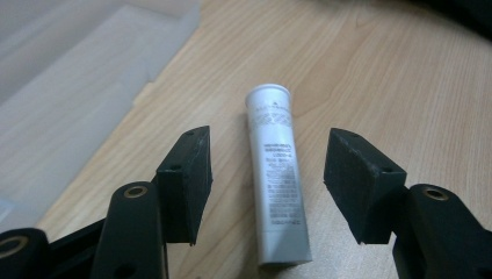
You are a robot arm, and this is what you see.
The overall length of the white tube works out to 8.9 cm.
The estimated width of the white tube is 2.1 cm.
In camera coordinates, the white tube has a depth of 10.7 cm.
